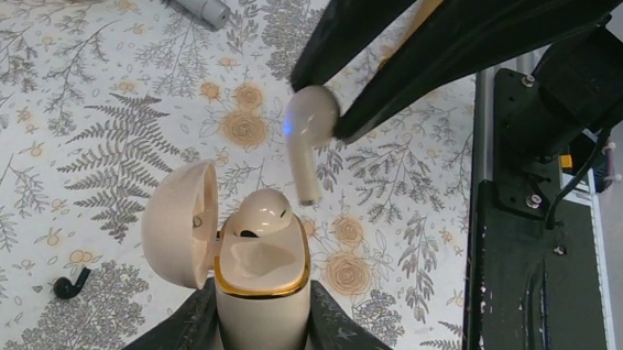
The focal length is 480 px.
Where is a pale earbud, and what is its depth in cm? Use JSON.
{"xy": [310, 116], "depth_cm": 12.2}
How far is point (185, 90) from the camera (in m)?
0.470
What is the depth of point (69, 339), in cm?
34.6
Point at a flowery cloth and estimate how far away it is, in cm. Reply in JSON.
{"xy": [9, 104], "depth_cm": 42.7}
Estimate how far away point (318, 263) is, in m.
0.409
